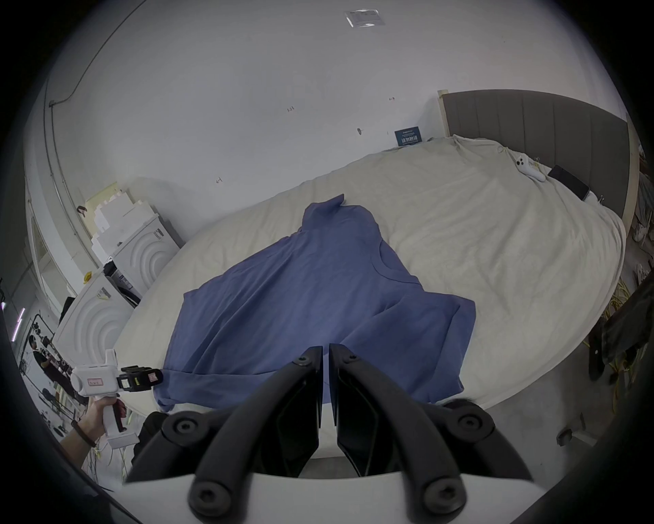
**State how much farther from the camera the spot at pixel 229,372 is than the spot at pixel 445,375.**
4.3 in.

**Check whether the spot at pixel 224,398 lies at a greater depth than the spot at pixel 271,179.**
No.

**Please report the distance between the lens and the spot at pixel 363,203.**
22.2 in.

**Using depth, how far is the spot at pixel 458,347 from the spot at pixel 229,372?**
14.2 in.

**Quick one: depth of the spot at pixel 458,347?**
7.4 in.

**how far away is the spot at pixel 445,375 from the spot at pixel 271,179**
51.4 in.

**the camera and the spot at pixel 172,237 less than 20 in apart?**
No.

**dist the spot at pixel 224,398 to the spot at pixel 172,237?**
65.1 in.

